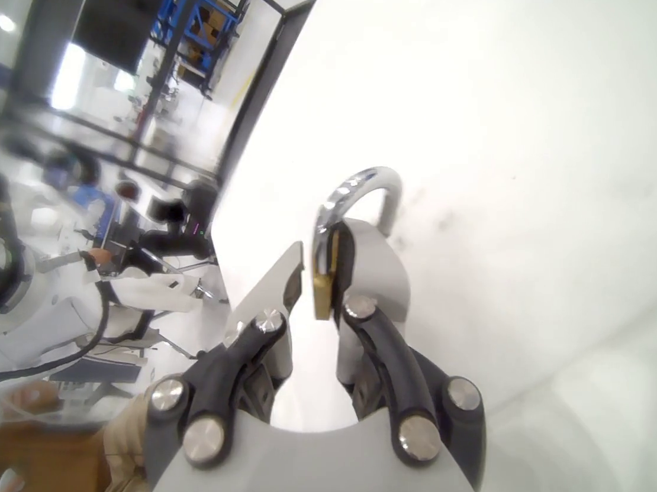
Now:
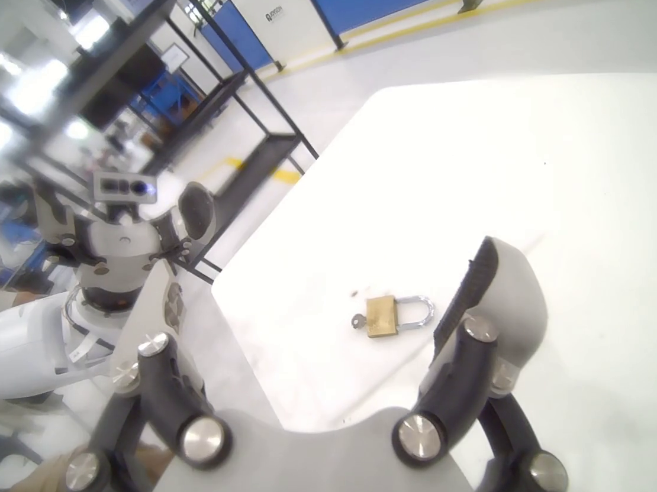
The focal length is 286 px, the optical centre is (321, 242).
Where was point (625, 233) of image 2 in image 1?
out of view
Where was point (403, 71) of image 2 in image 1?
out of view
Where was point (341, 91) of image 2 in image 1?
out of view
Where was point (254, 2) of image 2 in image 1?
out of view
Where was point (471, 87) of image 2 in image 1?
out of view
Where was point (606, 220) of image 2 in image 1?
out of view
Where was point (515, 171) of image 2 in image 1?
out of view
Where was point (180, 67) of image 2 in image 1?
out of view
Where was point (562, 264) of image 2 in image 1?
out of view
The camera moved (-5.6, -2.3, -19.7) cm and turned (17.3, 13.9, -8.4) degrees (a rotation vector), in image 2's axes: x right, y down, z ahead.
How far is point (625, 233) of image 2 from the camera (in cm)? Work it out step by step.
Match in image 1: out of view, so can't triangulate
Depth ≈ 23.2 cm
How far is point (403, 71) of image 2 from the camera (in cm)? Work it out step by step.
Match in image 1: out of view, so can't triangulate
Depth ≈ 185.4 cm
